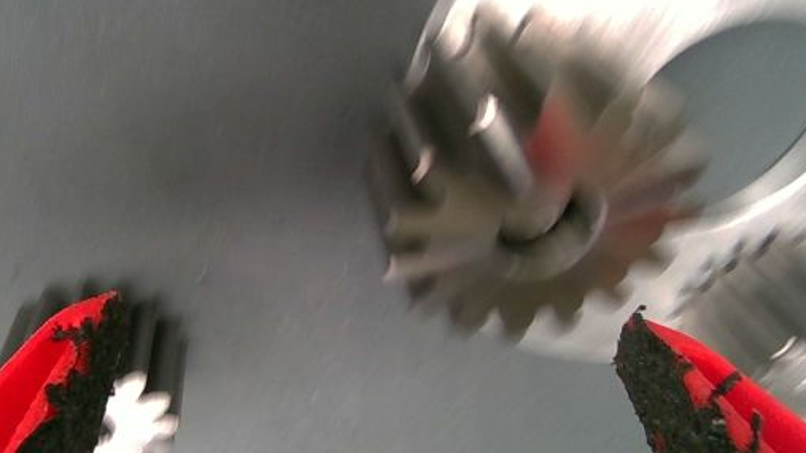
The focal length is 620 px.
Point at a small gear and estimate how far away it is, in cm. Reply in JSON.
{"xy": [531, 172], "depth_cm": 9.7}
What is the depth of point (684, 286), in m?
0.164
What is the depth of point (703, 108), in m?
0.136
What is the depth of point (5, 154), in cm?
12.7
